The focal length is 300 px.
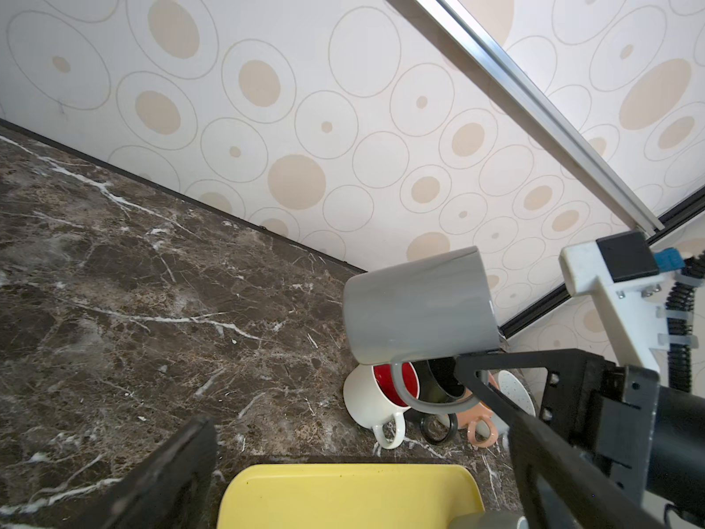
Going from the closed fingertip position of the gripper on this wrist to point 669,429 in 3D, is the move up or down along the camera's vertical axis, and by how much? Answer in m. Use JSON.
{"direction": "down", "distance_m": 0.030}

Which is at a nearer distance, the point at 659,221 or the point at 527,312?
the point at 659,221

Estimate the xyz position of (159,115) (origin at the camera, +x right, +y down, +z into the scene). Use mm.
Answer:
(-290, -210, 459)

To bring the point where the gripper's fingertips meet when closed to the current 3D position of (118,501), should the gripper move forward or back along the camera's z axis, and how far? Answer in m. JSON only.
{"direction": "back", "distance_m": 0.030}

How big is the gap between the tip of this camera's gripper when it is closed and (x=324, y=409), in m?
0.35

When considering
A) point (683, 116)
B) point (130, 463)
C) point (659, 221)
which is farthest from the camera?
point (659, 221)

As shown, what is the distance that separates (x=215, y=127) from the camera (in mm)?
478

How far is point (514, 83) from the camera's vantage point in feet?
1.42

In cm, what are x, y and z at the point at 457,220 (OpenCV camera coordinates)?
(23.1, -9.0, 64.1)

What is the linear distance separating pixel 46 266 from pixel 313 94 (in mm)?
390

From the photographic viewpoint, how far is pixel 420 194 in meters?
0.59

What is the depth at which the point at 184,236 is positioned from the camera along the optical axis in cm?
46.3

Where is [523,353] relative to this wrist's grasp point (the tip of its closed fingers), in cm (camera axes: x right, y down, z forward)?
(11.2, 0.5, 10.0)

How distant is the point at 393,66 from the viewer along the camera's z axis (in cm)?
43.9

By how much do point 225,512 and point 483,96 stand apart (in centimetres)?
61.0

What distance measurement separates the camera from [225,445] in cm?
32.6

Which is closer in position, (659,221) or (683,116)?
(683,116)

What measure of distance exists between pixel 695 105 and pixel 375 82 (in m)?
0.58

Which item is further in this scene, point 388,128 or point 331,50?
point 388,128

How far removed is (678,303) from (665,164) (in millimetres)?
628

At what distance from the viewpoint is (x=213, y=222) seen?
51.2cm

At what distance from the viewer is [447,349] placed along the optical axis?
8.54 inches

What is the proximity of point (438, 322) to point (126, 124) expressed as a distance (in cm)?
53.2

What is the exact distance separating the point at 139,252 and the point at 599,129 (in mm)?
772

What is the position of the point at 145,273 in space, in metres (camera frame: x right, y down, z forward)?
(-0.268, 0.012, 0.395)

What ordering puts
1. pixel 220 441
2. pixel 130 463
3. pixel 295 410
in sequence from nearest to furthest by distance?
pixel 130 463 < pixel 220 441 < pixel 295 410

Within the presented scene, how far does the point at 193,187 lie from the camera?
21.14 inches
